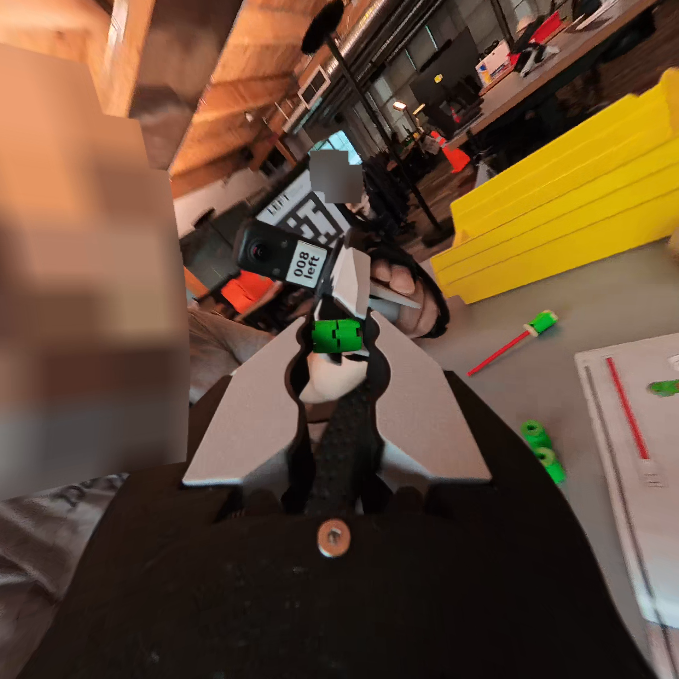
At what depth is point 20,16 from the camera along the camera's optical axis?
2.003 metres

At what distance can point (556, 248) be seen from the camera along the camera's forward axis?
0.341m

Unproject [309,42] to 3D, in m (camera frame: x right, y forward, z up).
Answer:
(-0.232, 2.186, 2.276)

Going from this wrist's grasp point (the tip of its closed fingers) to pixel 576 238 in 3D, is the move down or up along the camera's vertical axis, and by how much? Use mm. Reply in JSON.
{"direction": "up", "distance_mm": 103}

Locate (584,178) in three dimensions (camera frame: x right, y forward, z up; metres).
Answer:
(0.371, 0.431, 0.243)

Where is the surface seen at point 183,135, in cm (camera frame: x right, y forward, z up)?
(-171.2, 312.4, 223.6)

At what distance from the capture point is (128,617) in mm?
42

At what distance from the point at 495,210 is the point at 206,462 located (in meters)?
0.598

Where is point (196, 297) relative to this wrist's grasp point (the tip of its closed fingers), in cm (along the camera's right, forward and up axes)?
(-206.5, 396.2, 59.7)

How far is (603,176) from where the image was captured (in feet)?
0.913

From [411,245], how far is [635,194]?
315.4cm

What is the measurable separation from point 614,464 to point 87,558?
0.275 meters

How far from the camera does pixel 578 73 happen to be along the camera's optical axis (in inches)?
42.91

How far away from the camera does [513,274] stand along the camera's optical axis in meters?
0.383

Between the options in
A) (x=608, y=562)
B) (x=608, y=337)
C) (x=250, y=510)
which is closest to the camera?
(x=250, y=510)

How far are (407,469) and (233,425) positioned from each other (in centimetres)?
4.6

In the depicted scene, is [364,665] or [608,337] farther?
[608,337]

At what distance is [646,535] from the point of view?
15.7 centimetres

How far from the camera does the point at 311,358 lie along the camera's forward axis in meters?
0.487

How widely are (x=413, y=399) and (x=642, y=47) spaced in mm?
5346

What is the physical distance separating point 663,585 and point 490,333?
261 millimetres

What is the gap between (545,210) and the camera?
31.6 cm

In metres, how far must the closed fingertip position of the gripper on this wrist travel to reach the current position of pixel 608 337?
0.273

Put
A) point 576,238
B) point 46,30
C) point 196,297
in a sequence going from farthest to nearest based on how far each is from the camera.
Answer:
point 196,297 > point 46,30 > point 576,238

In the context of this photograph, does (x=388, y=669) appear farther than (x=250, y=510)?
No

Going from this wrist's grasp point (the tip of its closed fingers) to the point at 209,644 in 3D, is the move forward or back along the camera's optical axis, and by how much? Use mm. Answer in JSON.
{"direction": "back", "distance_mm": 114}

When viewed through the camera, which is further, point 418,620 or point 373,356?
point 373,356
